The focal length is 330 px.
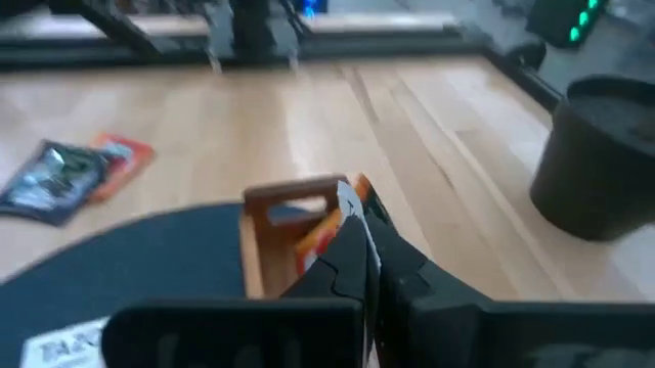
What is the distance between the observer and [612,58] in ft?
8.715

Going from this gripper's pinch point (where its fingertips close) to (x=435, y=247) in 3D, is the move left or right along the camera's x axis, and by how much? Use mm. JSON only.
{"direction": "right", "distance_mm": 77}

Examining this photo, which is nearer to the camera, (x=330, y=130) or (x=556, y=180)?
(x=556, y=180)

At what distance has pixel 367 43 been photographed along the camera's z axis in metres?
0.504

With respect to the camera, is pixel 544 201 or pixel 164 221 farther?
pixel 544 201

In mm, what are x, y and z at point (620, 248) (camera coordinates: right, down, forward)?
(245, 56, 274)

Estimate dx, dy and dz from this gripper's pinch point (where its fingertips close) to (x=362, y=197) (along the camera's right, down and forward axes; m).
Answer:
(0.012, -0.009, 0.092)

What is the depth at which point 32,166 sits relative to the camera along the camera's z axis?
28.6cm

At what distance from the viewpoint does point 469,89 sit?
454 millimetres

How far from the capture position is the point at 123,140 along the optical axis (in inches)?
13.12

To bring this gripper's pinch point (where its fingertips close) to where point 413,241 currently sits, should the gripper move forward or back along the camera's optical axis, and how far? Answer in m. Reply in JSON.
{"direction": "forward", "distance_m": 0.159}

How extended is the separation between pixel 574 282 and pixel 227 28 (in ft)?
1.653

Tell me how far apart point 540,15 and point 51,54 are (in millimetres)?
3523

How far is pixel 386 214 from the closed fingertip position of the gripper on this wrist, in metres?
0.086

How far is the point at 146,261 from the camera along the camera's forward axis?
0.238m

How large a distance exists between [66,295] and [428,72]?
48.0 centimetres

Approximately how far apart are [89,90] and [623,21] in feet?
12.382

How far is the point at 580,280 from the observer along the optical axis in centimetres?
25.0

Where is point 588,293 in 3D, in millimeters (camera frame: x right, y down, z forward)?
(194, 83, 243)

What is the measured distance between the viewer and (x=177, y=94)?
405mm

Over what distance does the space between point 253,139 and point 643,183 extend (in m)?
0.320

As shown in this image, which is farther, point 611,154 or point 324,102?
point 324,102

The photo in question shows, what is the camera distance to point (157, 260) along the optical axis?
0.239 meters

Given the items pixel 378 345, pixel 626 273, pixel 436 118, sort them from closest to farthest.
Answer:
1. pixel 378 345
2. pixel 626 273
3. pixel 436 118

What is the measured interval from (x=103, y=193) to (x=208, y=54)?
0.246 meters

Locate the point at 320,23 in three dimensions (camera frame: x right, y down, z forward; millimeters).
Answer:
(-9, -273, 567)

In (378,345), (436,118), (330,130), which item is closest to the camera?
(378,345)
